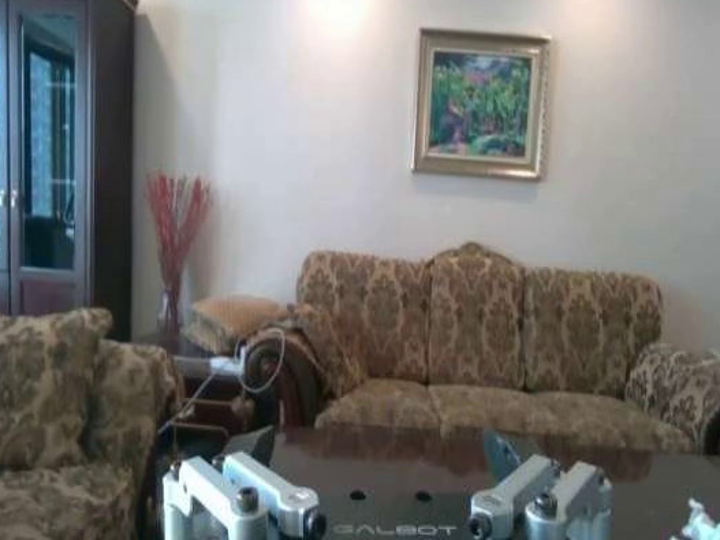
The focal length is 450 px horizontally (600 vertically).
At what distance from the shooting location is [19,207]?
2.479 metres

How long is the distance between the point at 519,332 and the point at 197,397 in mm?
1716

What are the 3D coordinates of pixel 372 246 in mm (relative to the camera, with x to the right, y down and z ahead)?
(77, -111, 2824)

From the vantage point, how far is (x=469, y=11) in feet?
9.129

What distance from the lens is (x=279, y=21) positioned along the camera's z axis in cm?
282.9

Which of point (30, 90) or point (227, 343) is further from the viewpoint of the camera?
point (30, 90)

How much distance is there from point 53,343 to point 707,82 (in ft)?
11.537

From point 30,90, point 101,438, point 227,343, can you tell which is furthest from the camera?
point 30,90

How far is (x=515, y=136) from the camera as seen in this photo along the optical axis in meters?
2.774

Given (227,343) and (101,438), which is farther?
(227,343)

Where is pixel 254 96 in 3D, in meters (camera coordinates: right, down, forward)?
(-0.668, -0.825, 2.843)

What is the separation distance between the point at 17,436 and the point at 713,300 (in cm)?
351.4

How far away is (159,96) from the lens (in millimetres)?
2864

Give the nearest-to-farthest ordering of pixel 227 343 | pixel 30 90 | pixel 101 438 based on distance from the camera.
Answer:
1. pixel 101 438
2. pixel 227 343
3. pixel 30 90

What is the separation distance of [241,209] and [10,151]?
126.6 centimetres

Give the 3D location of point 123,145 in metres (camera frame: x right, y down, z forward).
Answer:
(-1.458, -0.574, 2.743)

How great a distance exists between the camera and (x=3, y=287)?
2.488 m

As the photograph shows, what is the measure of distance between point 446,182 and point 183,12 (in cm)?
184.8

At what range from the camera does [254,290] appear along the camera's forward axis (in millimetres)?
2847

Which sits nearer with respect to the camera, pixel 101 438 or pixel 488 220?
pixel 101 438

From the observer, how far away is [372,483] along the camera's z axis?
115.4 centimetres

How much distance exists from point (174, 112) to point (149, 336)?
108.8 centimetres

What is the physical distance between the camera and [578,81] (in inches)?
108.90
